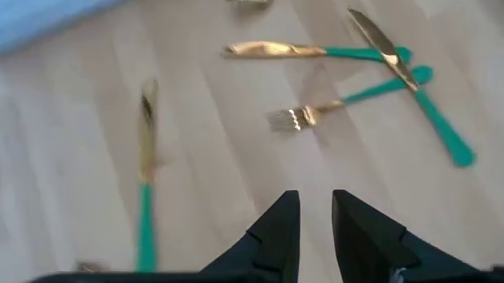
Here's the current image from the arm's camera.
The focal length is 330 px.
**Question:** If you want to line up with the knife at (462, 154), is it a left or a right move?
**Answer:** Right, that's it.

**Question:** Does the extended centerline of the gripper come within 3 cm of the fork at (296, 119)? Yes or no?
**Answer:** no

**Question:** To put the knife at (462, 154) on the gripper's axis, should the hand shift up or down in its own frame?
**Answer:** It's down in the gripper's frame.

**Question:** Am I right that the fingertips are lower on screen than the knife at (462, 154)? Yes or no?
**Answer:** Yes.

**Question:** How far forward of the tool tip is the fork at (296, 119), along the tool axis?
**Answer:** Estimated 277 mm.

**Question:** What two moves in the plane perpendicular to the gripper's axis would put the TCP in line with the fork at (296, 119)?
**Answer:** Move the gripper 2 mm right and 42 mm down.

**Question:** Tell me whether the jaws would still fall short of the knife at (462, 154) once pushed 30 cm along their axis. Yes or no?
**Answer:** no

